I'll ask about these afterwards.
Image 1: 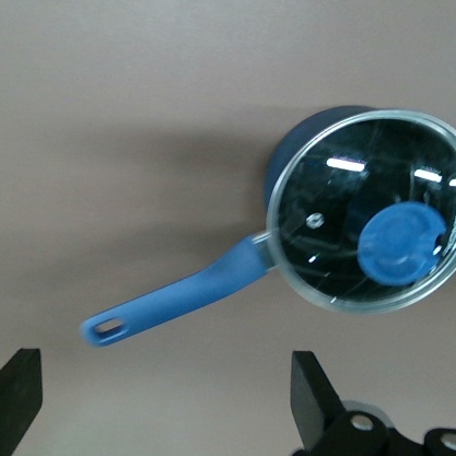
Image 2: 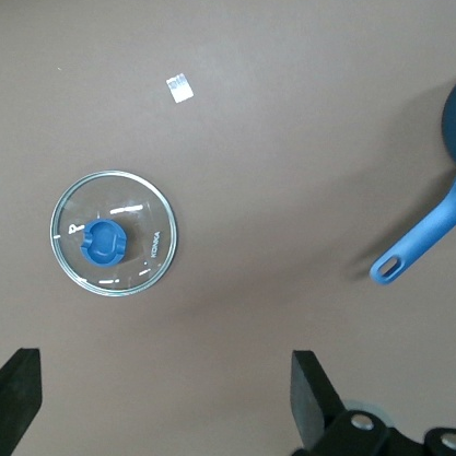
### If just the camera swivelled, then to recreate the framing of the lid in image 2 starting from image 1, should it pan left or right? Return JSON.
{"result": "right"}

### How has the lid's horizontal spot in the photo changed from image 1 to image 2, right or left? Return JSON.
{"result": "left"}

